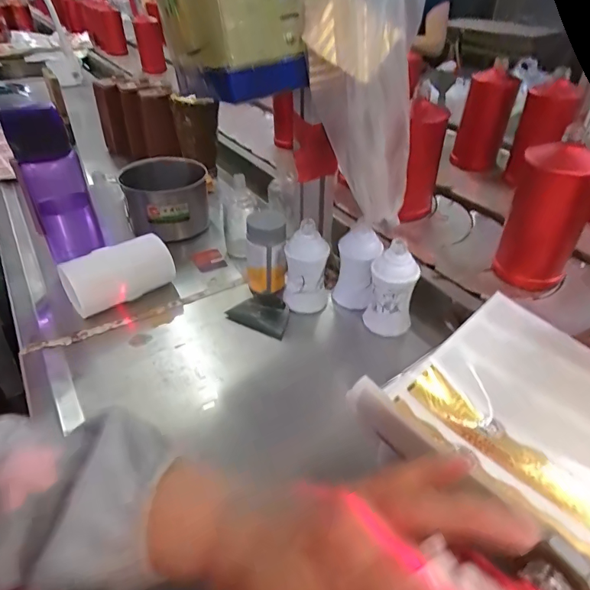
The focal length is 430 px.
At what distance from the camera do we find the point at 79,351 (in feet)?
1.665

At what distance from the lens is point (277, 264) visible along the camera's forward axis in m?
0.569

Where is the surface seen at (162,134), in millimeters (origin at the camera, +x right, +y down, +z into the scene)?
(-282, -341, 906)

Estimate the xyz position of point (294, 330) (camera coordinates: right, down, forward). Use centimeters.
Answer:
(-0.1, 4.8, 57.3)

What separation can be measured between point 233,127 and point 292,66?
64.9 centimetres

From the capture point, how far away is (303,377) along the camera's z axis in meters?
0.611

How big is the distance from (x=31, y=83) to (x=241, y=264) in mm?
1415

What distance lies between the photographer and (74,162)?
1.744 ft

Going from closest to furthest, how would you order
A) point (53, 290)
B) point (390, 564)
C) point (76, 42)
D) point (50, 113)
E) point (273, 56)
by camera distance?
point (390, 564) < point (273, 56) < point (50, 113) < point (53, 290) < point (76, 42)

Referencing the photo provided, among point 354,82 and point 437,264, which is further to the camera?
point 437,264

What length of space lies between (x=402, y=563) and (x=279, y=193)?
55.0 cm

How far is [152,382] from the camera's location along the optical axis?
47.1 centimetres

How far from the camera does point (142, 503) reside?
23.3cm

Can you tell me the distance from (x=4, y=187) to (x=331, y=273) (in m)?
0.724

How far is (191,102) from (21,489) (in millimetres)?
752

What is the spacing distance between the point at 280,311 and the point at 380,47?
311mm

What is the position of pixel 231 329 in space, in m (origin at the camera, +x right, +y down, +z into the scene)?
(-0.082, 0.045, 0.548)

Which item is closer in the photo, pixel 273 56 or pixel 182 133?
pixel 273 56

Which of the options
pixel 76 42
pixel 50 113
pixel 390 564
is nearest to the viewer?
pixel 390 564

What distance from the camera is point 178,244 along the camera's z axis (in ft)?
2.335

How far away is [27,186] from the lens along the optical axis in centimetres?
55.0

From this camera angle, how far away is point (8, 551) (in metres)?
0.226

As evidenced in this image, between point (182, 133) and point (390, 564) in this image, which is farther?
point (182, 133)
